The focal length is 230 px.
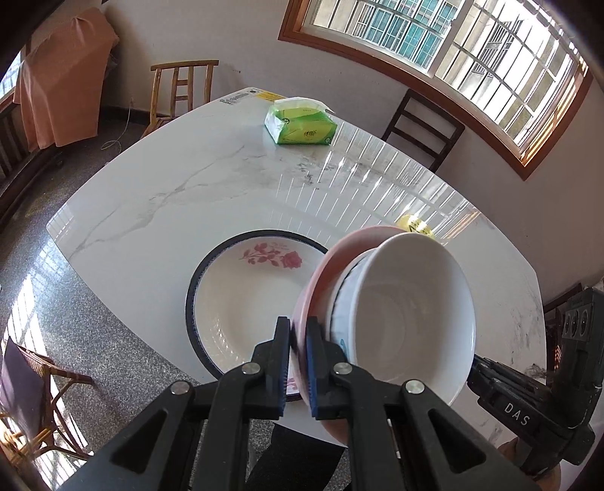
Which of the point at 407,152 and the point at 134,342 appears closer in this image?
the point at 134,342

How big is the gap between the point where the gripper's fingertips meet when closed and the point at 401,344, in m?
0.087

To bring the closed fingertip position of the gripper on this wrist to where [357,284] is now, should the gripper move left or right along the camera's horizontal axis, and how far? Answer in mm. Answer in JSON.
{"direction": "right", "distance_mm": 27}

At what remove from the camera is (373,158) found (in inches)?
20.27

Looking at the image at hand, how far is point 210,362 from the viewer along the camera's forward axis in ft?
0.617

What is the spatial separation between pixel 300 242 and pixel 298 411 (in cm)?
19.6

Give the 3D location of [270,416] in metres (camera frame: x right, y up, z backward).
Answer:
(-0.010, -0.054, -0.067)

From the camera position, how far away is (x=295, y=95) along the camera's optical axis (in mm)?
1020

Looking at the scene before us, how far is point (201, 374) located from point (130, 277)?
15.2 centimetres

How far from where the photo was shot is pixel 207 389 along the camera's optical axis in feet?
0.230

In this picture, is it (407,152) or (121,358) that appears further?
(407,152)

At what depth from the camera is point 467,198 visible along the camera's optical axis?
1056 mm

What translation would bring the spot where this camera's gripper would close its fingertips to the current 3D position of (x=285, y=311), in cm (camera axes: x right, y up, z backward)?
(-1.3, -2.2, -12.8)

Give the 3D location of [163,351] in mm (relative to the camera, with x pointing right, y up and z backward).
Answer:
(-149, -100, -212)

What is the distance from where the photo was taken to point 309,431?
0.677ft

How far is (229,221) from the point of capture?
31.7 centimetres

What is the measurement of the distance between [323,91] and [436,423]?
4.243 feet

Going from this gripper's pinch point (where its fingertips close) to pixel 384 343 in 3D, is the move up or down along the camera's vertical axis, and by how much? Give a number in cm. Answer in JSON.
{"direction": "down", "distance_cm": 2.5}

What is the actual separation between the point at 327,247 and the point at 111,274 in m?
0.308

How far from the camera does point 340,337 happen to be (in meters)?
0.099

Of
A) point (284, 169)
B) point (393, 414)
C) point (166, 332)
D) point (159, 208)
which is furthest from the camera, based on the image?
point (284, 169)

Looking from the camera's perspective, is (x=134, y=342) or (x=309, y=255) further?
(x=134, y=342)

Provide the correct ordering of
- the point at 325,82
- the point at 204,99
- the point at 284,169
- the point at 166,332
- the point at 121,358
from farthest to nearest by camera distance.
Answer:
the point at 204,99, the point at 325,82, the point at 121,358, the point at 284,169, the point at 166,332

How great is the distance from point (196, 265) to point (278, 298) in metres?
0.112

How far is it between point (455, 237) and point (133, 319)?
624 mm

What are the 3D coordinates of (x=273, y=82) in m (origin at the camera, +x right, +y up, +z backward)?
(-0.133, 0.976, -0.985)

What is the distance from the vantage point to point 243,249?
25.9 cm
